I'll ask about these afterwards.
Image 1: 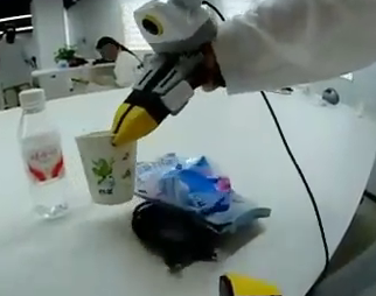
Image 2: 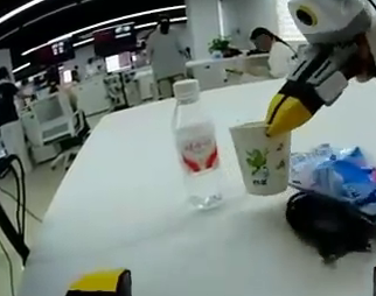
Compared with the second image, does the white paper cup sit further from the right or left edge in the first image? right
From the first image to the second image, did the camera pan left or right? left
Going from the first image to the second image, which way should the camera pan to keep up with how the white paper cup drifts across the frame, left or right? right
